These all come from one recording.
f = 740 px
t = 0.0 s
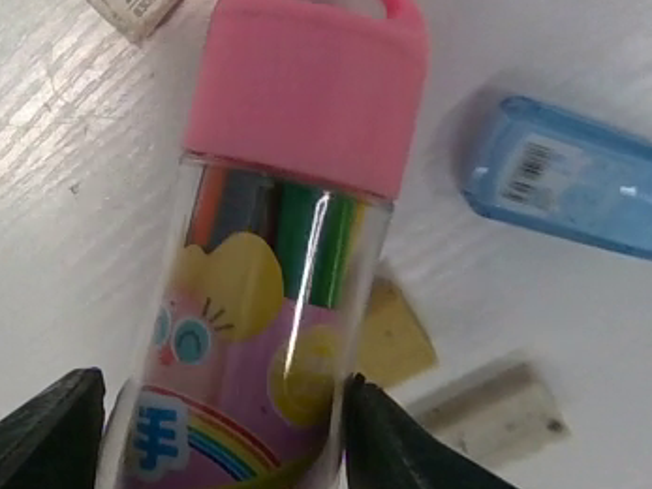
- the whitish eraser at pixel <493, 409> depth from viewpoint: 0.193 m.
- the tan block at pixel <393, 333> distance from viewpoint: 0.180 m.
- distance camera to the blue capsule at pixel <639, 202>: 0.170 m.
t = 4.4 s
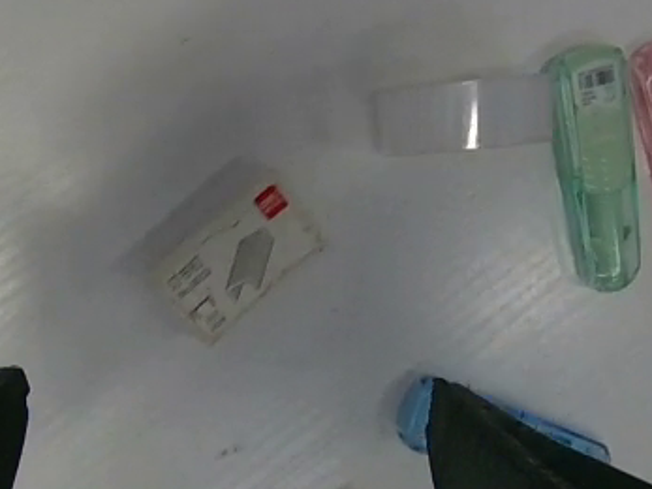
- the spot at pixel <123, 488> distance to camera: 0.240 m.
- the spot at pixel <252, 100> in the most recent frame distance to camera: 0.241 m.
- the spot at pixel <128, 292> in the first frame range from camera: 0.184 m.
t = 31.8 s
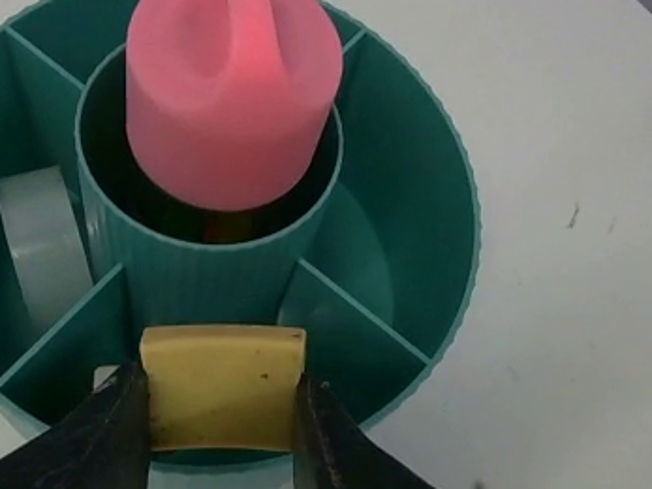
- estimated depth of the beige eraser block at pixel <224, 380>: 0.141 m.
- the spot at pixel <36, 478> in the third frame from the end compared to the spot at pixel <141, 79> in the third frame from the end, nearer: The spot at pixel <36, 478> in the third frame from the end.
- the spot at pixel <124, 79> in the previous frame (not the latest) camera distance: 0.229 m.
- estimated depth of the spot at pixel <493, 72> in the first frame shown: 0.170 m.
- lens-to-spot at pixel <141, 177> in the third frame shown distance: 0.160 m.
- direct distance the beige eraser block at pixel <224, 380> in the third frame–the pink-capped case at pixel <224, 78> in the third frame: 0.056 m.
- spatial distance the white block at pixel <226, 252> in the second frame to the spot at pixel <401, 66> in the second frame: 0.086 m.
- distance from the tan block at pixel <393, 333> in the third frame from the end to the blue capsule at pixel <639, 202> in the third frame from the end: 0.061 m.
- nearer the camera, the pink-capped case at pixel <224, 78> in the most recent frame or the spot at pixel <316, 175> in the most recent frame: The pink-capped case at pixel <224, 78> in the most recent frame.
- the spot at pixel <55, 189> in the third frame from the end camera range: 0.172 m.
